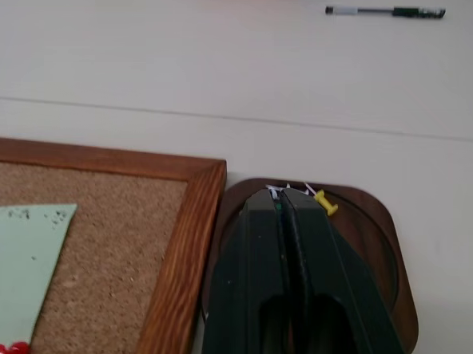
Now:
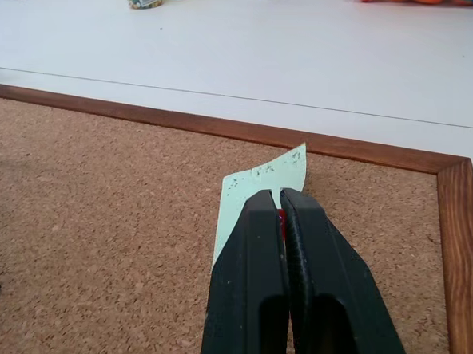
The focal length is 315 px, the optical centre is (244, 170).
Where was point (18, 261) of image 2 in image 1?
out of view
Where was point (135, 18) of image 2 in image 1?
out of view
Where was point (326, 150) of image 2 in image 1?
[84, 165]
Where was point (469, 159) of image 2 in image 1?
[224, 161]
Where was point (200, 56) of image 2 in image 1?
out of view
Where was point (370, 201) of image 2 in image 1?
[111, 221]
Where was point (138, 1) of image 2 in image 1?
out of view
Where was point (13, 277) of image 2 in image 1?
out of view
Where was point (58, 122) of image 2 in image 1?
out of view
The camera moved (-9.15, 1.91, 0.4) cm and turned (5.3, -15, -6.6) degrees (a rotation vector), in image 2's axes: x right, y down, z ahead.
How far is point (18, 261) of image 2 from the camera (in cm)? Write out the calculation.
Match in image 1: out of view, so can't triangulate
Estimated depth: about 14.6 cm
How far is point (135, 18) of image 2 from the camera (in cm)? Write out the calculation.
Match in image 1: out of view, so can't triangulate
Estimated depth: about 47.9 cm
